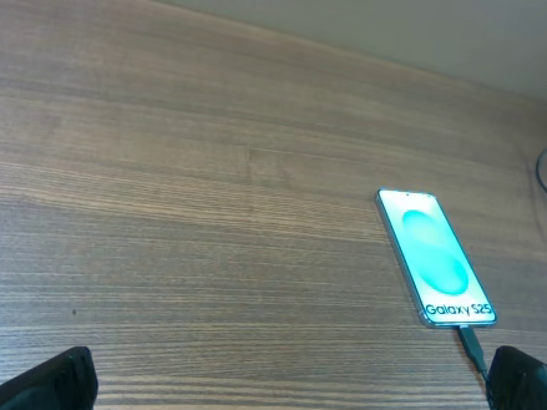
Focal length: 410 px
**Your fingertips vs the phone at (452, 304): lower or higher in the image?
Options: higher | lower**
lower

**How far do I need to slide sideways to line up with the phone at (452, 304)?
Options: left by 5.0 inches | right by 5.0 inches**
right by 5.0 inches

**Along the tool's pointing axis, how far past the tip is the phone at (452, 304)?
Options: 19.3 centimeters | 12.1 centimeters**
19.3 centimeters

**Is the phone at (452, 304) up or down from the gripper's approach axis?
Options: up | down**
down

